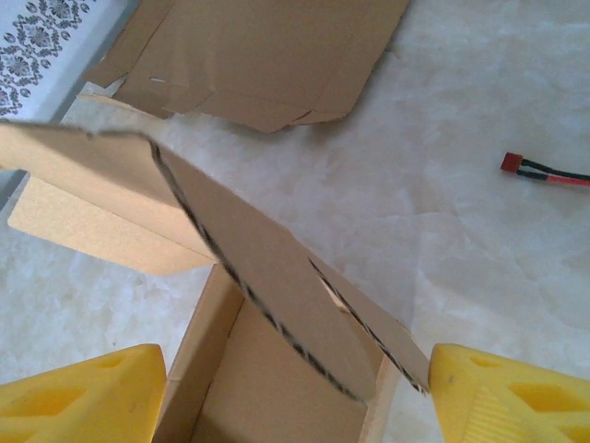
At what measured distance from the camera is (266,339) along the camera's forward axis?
0.306m

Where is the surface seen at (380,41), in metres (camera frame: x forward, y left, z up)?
(0.354, -0.084, 0.180)

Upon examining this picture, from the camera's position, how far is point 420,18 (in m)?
0.355

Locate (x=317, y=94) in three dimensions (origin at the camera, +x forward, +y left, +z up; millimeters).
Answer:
(370, -23, 133)

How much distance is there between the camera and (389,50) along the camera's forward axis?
357 mm

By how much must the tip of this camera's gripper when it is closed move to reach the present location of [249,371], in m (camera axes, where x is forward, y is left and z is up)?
(0.209, 0.039, -0.087)

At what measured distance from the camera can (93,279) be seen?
1.402ft

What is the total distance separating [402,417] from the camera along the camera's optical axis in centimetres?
24.4

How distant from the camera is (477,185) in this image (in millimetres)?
277

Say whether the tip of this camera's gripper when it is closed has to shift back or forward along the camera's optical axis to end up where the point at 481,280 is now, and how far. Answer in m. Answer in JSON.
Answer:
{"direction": "forward", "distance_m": 0.160}

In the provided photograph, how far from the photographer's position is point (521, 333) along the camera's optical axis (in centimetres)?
23.2

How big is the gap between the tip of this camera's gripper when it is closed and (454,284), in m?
0.202

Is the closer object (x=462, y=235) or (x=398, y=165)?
(x=462, y=235)

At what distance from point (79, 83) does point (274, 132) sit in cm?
47.7

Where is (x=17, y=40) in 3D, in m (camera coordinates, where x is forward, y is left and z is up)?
(0.573, 0.444, 0.295)

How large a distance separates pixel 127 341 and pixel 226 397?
0.136 meters

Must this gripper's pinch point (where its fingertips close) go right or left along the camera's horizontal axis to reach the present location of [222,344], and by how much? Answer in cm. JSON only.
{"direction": "left", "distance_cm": 6.4}

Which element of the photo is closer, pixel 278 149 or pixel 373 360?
pixel 373 360

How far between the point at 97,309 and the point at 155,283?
86 mm

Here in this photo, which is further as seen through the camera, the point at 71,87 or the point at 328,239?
the point at 71,87

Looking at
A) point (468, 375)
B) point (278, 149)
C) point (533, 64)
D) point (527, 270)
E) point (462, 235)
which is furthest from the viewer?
point (278, 149)

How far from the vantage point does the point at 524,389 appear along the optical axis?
71mm

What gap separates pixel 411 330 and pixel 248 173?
22.2cm

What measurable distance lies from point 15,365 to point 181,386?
0.296m

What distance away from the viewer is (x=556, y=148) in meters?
0.261

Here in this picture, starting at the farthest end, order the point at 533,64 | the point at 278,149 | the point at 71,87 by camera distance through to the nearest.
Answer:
1. the point at 71,87
2. the point at 278,149
3. the point at 533,64

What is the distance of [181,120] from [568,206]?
414 millimetres
